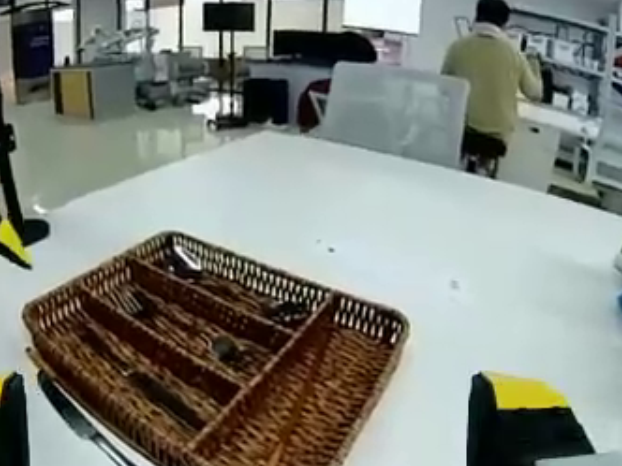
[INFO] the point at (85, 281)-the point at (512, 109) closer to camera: point at (85, 281)
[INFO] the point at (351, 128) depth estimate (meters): 1.24
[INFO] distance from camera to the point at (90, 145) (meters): 3.67
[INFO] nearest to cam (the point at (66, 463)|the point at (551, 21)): point at (66, 463)
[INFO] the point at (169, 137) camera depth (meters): 4.05
